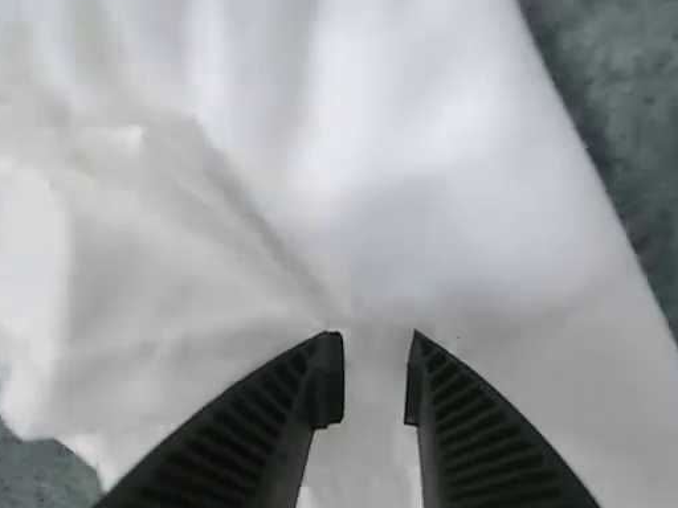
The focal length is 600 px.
the spot at <428, 200> distance to camera	11 cm
measured depth of the spot at <268, 416>	10 cm
farther of the spot at <670, 458> and the spot at <568, 488>	the spot at <670, 458>
camera range to the spot at <277, 373>	11 cm
